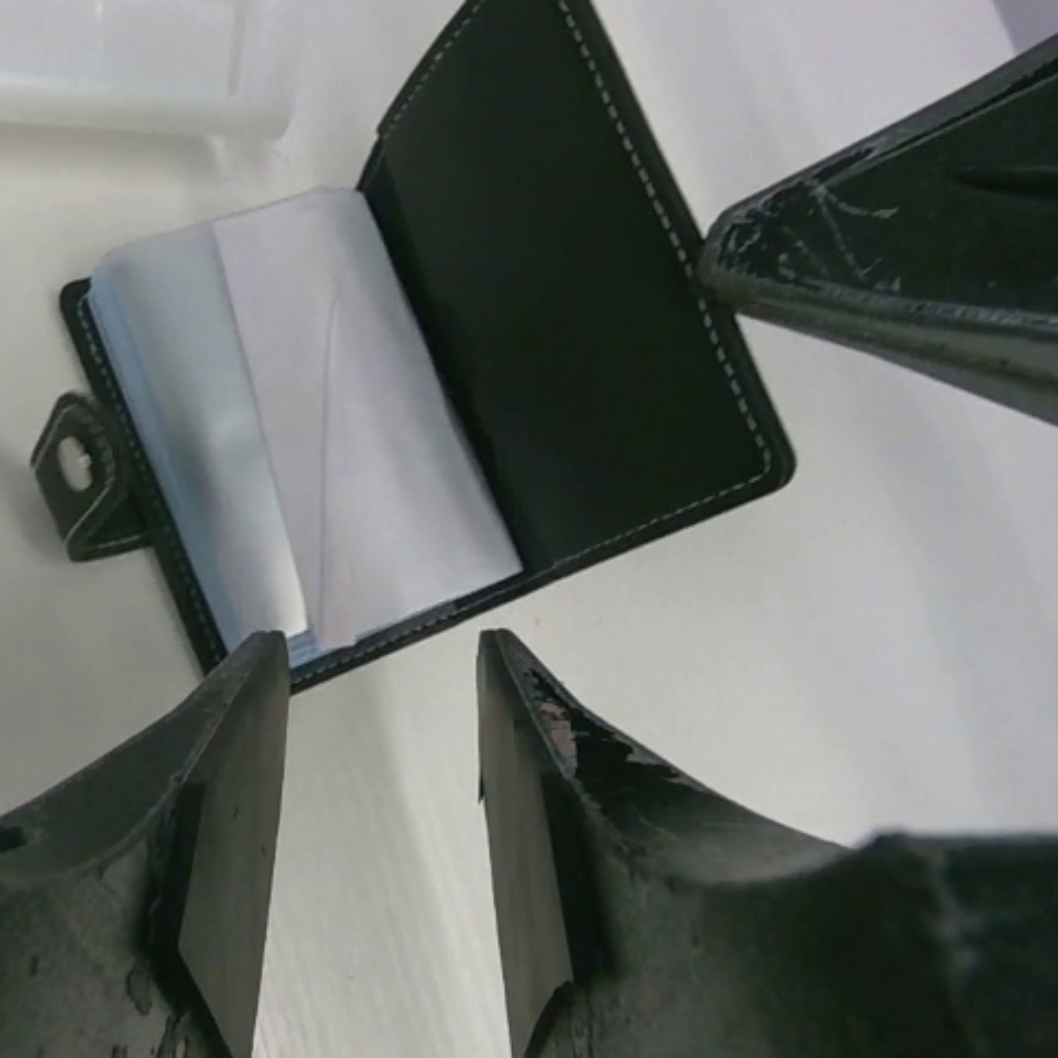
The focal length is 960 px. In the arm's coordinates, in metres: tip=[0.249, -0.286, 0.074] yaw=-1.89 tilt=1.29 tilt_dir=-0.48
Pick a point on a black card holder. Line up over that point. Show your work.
Black card holder: at (538, 230)
Going straight down, the gripper lands at: (234, 718)
Error right in the picture ~ 0.024 m
Error up in the picture ~ 0.076 m
Picture right, in the arm's axes = (cos(yaw), sin(yaw)) = (cos(-1.89), sin(-1.89)) = (-0.314, -0.949)
Picture up, in the arm's axes = (-sin(yaw), cos(yaw)) = (0.949, -0.314)
Move = error right * picture right + error up * picture up = 0.024 * (-0.314, -0.949) + 0.076 * (0.949, -0.314) = (0.065, -0.047) m
Goal = tip + move = (0.249, -0.286) + (0.065, -0.047) = (0.314, -0.333) m
Length of the move = sqrt(0.065**2 + (-0.047)**2) = 0.080 m
Lined up before the move (within 0.02 m)? 0.080 >= 0.02, so no
